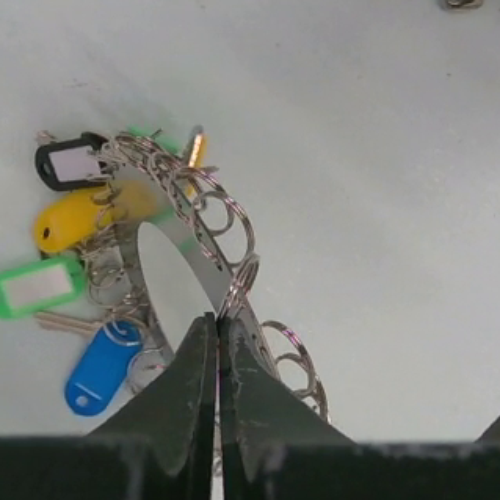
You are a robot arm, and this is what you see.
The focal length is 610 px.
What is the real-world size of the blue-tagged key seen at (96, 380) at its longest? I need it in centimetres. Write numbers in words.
Five centimetres.

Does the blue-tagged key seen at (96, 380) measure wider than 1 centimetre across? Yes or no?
Yes.

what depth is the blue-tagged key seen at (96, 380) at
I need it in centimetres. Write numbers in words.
Twenty-eight centimetres.

